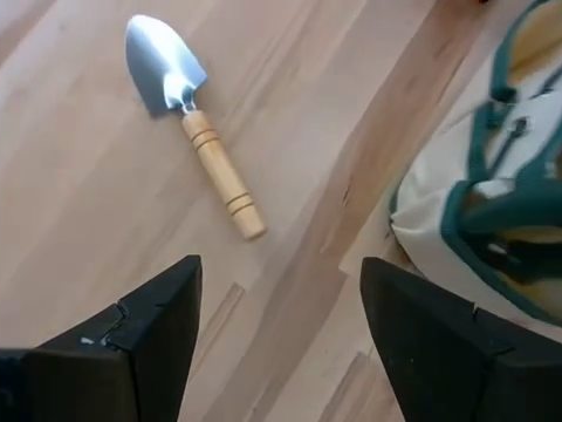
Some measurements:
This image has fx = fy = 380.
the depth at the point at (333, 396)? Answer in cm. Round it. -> Somewhere near 27 cm.
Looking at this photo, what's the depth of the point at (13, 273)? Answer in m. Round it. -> Roughly 0.23 m.
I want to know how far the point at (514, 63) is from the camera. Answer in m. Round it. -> 0.20 m from the camera.
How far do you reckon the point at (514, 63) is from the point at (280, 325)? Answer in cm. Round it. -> The distance is about 20 cm.
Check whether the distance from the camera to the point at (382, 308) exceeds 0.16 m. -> no
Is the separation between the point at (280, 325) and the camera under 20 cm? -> no
